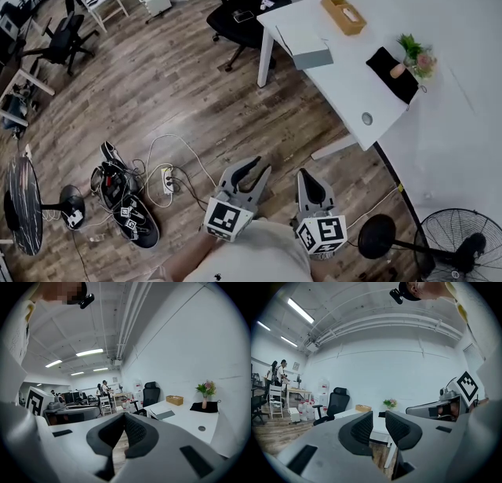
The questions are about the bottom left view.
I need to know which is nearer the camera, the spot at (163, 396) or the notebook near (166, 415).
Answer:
The notebook near (166, 415)
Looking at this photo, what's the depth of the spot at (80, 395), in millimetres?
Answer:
2418 mm
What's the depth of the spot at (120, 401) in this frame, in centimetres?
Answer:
413.0 cm
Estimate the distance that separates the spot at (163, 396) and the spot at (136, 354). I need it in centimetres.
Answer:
169.6 cm
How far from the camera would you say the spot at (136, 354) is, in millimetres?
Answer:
2039 mm
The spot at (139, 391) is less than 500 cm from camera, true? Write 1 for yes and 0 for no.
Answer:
1
